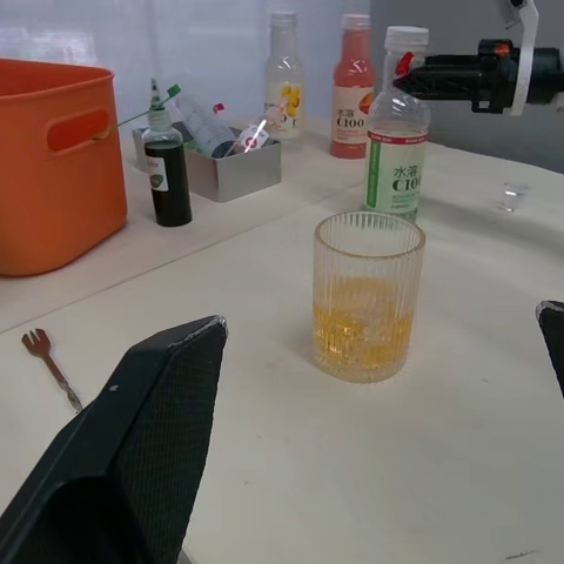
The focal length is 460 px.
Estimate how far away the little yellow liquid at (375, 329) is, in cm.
30.2
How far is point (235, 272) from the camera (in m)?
0.419
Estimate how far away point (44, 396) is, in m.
0.279
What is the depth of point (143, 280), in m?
0.402
